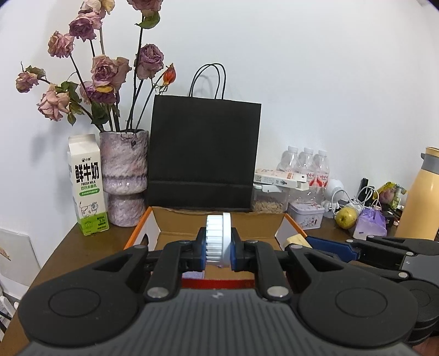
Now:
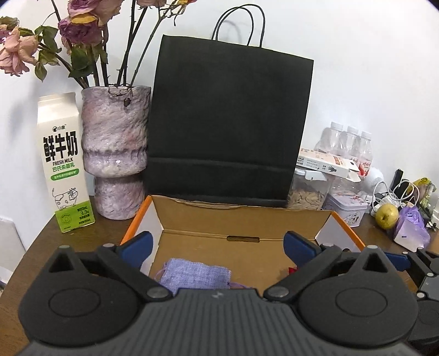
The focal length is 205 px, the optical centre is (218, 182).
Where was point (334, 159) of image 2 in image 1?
[287, 175]
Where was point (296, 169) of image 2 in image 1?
[254, 184]
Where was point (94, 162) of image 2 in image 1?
[111, 184]
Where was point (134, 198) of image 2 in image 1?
[138, 211]
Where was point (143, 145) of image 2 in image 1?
[144, 172]
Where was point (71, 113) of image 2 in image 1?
[94, 149]
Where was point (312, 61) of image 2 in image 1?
[260, 104]
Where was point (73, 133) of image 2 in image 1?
[96, 163]
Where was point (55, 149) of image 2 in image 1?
[83, 174]
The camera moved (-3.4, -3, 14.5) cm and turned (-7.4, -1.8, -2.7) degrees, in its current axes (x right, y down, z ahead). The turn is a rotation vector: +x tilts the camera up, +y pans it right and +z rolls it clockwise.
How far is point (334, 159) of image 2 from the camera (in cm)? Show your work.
Match in image 1: (287, 175)
Lens distortion: too large to triangulate
Estimated depth: about 37.4 cm
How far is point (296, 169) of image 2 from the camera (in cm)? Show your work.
Match in image 1: (254, 184)
Lens distortion: too large to triangulate
Estimated depth: about 36.3 cm
